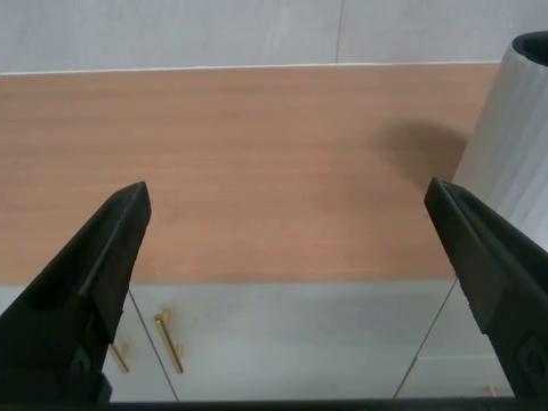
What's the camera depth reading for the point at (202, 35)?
Around 797 mm.
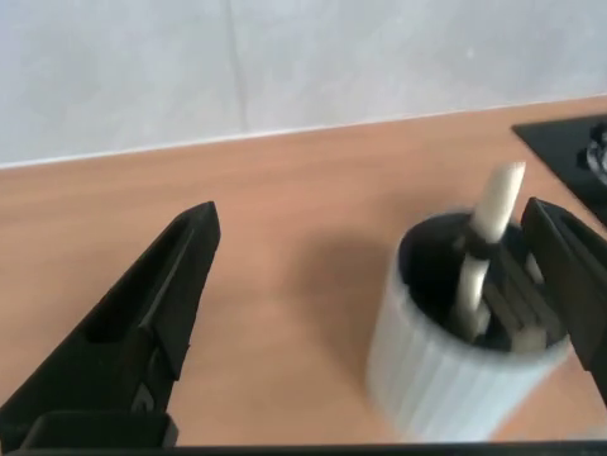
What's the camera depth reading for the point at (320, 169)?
Around 690 mm.
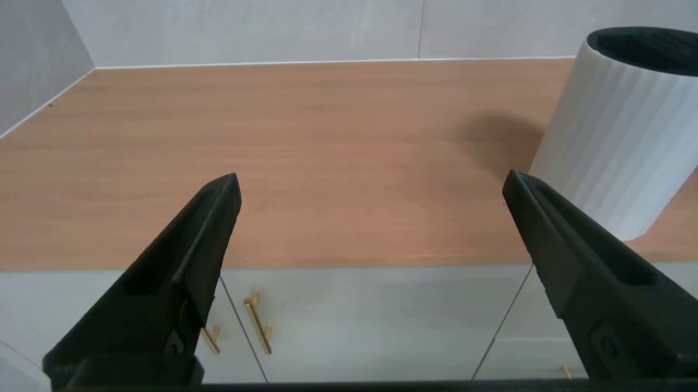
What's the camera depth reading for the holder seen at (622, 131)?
Around 323 mm.
